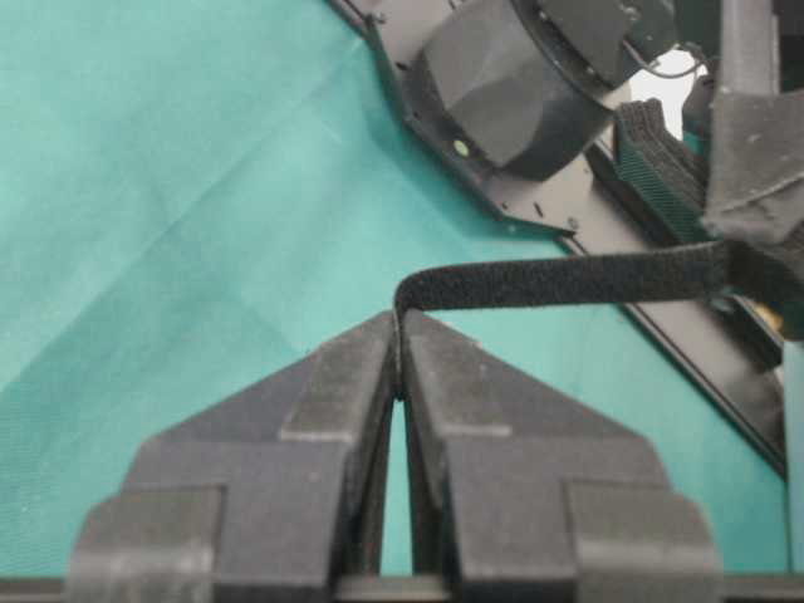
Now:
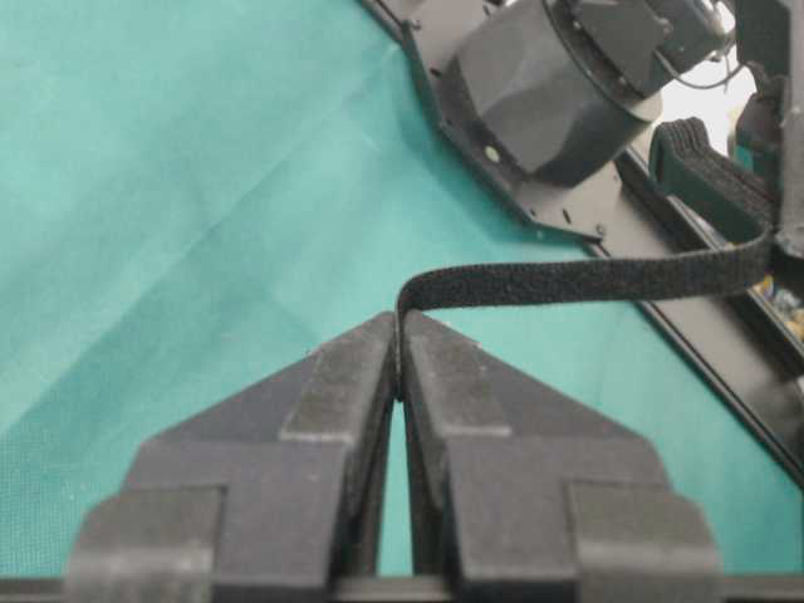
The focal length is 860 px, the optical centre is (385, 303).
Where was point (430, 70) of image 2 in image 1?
[396, 64]
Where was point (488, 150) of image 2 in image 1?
[456, 143]
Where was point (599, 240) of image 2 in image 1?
[572, 233]
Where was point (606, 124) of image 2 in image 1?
[575, 115]
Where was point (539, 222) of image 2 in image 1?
[511, 217]
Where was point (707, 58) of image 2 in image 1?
[674, 47]
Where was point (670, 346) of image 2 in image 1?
[647, 339]
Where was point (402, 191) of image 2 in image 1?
[370, 187]
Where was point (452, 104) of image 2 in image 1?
[419, 98]
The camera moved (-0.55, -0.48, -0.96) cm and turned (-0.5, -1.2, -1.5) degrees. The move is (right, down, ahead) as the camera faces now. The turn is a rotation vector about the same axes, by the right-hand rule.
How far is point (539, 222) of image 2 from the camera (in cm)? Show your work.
Same point in image 1: (511, 217)
Lens distortion: small
Corrected for the turn = (511, 217) rotated by (0.5, 1.2, 1.5) degrees = (532, 213)
Disparity in y = 213 − 222 = -9 px, too small to triangulate
Depth by eye ≈ 49.2 cm
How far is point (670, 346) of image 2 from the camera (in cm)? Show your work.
Same point in image 1: (647, 339)
Lens distortion: small
Corrected for the turn = (647, 339) rotated by (0.5, 1.2, 1.5) degrees = (666, 339)
Disparity in y = 339 − 346 = -7 px, too small to triangulate
Depth by eye ≈ 56.5 cm
